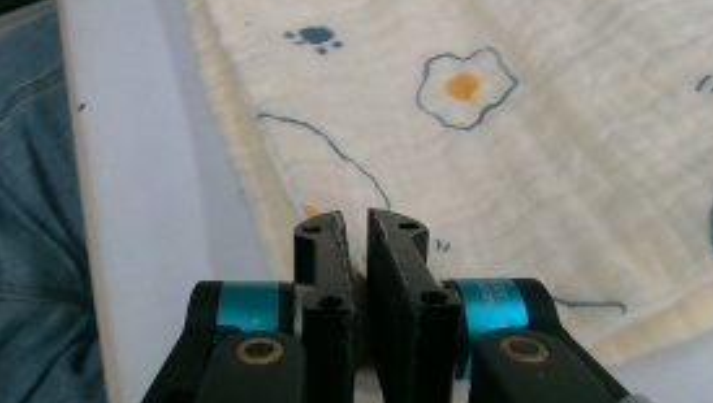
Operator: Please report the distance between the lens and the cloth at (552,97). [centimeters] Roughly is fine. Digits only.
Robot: 16
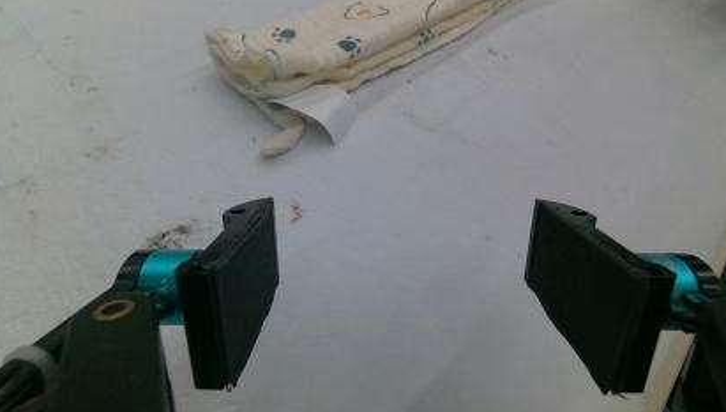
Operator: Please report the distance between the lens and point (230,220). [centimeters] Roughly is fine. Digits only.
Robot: 9
